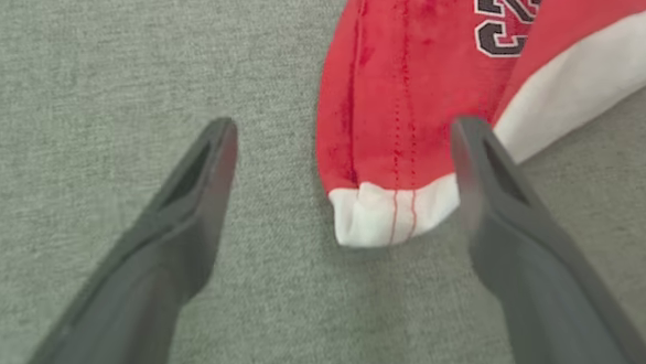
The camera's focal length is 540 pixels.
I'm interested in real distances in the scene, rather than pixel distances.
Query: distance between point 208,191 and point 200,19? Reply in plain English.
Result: roughly 0.111 metres
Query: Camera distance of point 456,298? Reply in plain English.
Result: It's about 0.146 metres away.
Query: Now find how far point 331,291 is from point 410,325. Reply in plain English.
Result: Just about 0.022 metres.
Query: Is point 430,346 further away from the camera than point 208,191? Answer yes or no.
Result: yes
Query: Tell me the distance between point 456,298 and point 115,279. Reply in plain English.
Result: Straight line: 0.098 metres.
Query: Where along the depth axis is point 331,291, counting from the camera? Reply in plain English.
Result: Point 331,291 sits about 0.143 metres away.
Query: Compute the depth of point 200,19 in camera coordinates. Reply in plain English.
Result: Estimated at 0.181 metres.
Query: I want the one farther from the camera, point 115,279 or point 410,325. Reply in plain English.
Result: Probably point 410,325.
